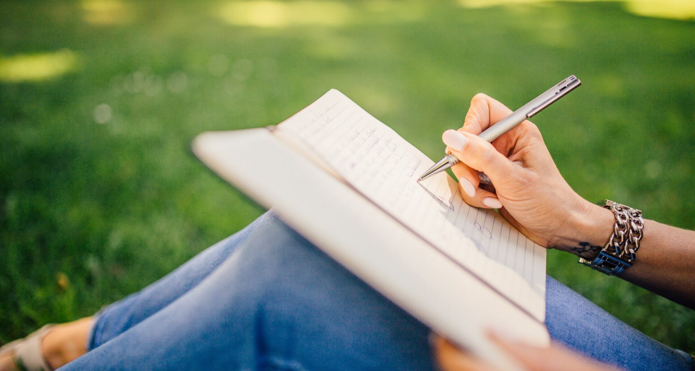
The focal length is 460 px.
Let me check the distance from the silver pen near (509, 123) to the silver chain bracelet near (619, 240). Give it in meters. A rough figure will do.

0.11 m

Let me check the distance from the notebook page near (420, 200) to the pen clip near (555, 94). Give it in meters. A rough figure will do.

0.14 m

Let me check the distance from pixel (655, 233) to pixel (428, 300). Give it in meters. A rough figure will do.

0.21 m

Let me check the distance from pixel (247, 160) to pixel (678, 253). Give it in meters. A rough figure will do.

0.30 m

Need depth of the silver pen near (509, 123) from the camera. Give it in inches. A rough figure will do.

13 in

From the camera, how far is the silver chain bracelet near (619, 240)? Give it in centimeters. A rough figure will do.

33 cm

